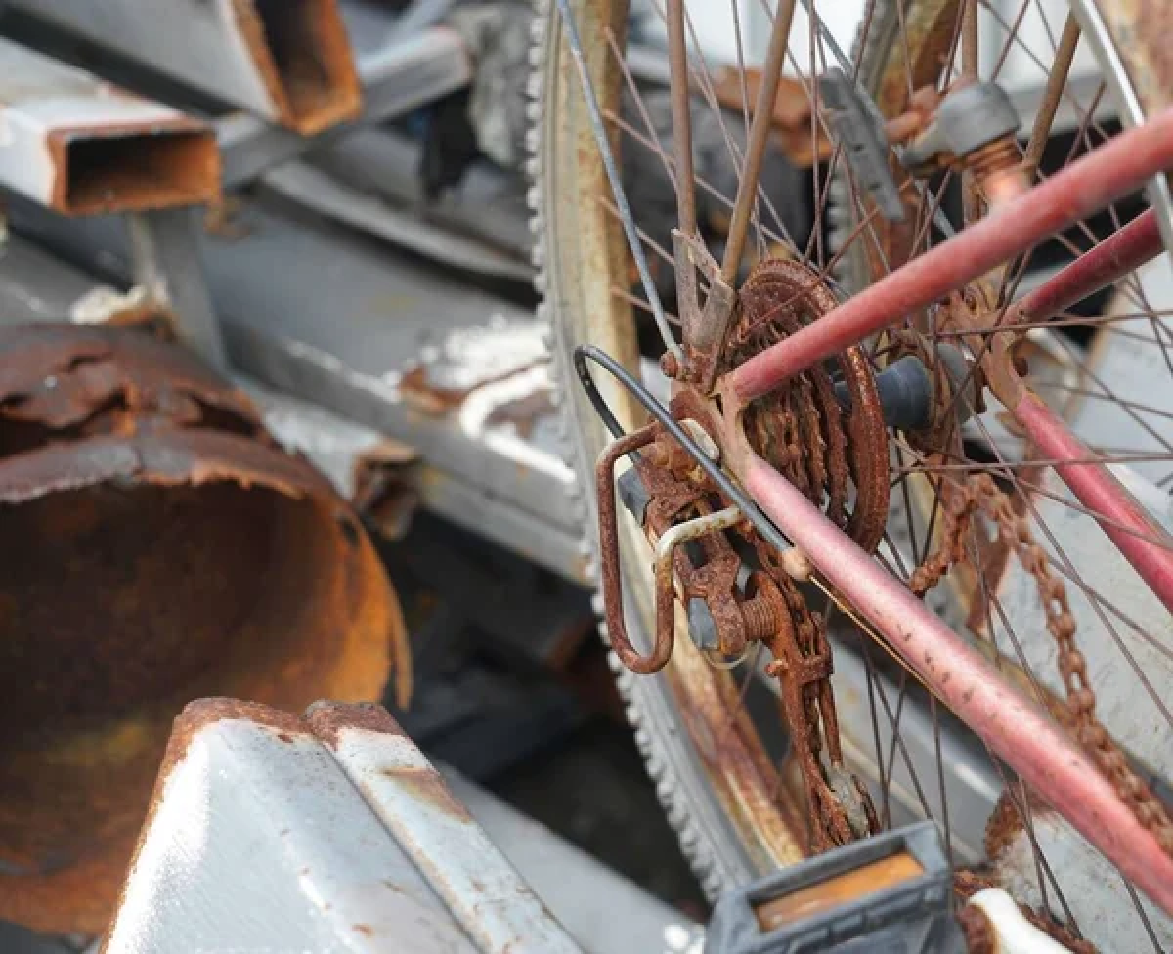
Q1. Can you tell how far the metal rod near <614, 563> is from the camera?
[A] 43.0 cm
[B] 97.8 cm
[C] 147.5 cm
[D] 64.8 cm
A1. B

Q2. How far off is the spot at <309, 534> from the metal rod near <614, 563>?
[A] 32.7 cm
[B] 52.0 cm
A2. B

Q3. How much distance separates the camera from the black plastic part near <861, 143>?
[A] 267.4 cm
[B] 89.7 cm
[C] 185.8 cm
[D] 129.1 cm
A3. B

